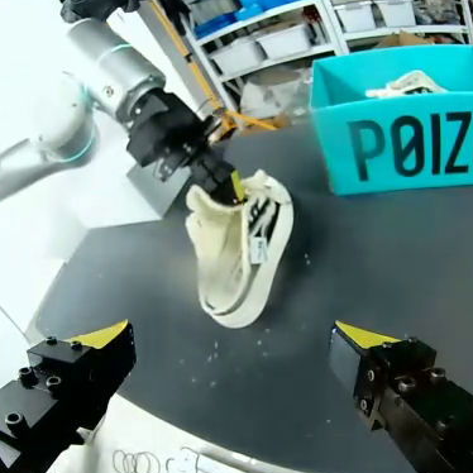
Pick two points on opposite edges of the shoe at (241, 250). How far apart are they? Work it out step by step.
Actual size ≈ 12.6 cm
Endpoints: (197, 258), (288, 242)
Apparent size = √((288 − 197)² + (258 − 242)²) = 92 px
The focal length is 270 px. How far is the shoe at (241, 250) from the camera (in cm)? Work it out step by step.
Depth = focal length × actual size ÷ apparent size = 270 × 12.6 ÷ 92 = 37.0 cm
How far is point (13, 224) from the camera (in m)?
1.190
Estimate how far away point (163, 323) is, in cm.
40.0
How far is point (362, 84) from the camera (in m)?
0.477
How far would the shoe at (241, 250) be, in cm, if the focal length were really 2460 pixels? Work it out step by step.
Depth = focal length × actual size ÷ apparent size = 2460 × 12.6 ÷ 92 = 336.9 cm
